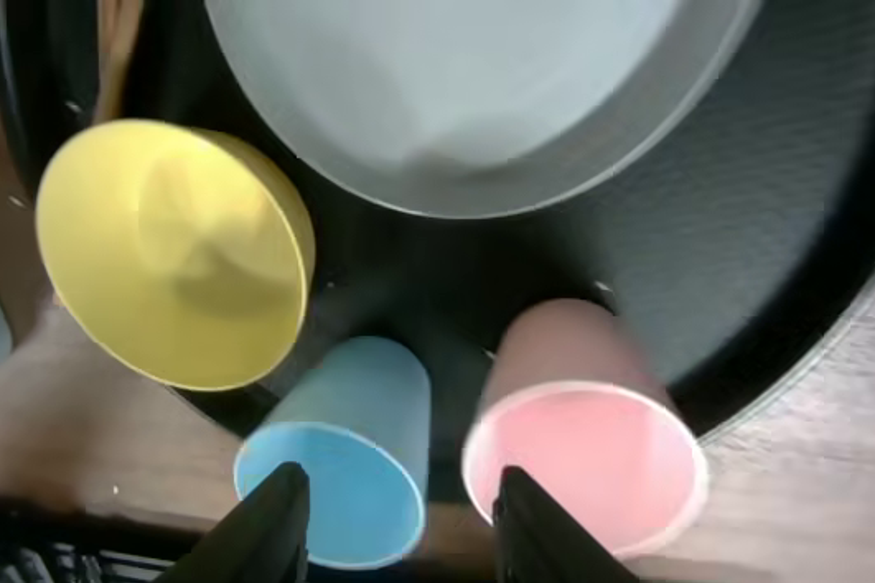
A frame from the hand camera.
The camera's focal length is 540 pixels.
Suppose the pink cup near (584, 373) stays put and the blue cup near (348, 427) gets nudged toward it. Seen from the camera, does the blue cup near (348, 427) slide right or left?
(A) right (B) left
A
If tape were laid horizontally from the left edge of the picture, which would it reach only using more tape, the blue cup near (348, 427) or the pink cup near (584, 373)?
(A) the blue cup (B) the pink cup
B
